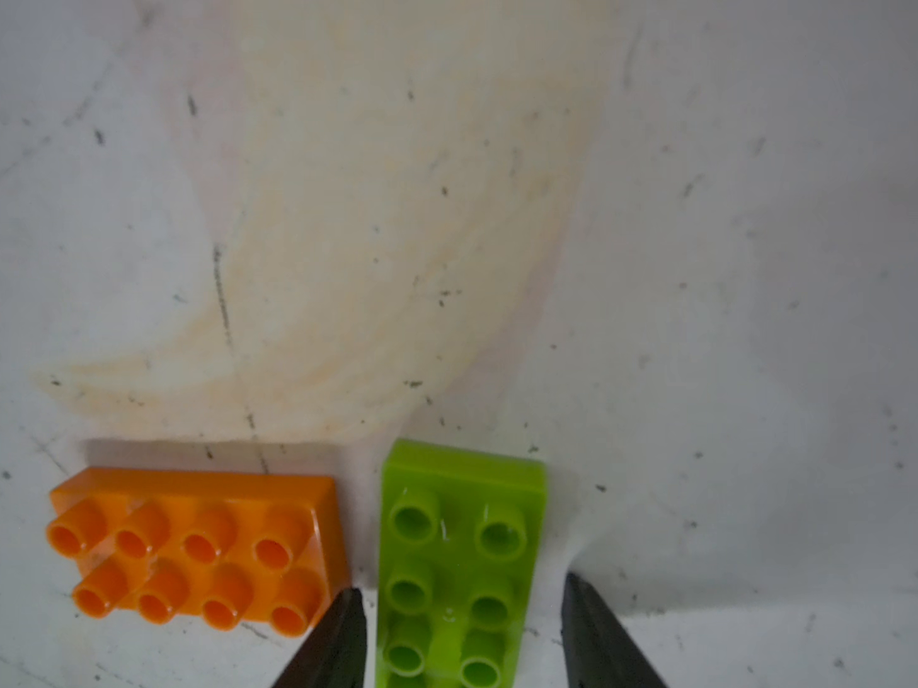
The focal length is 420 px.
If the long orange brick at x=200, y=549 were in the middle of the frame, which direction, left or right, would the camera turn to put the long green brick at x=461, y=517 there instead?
right

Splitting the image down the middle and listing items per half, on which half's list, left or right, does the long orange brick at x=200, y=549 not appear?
right

